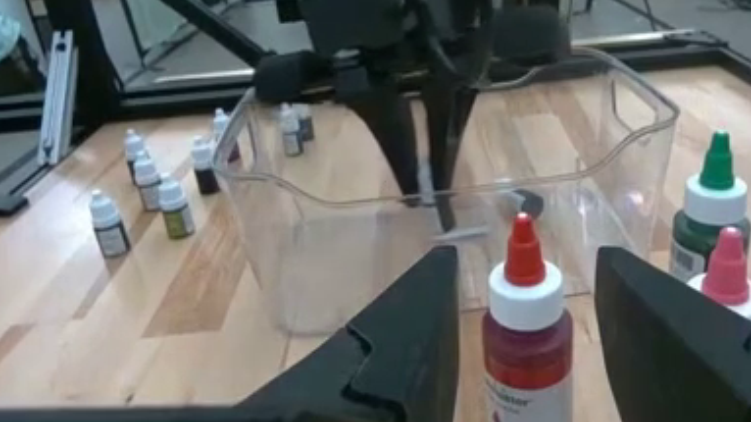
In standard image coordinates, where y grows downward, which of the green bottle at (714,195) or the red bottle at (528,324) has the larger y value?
The red bottle
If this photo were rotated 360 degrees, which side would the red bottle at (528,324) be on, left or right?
Right
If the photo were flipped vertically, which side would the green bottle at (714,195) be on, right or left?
Right
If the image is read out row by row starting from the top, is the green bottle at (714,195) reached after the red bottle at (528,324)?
No
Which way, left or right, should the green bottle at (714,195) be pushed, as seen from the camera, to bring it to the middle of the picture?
Left
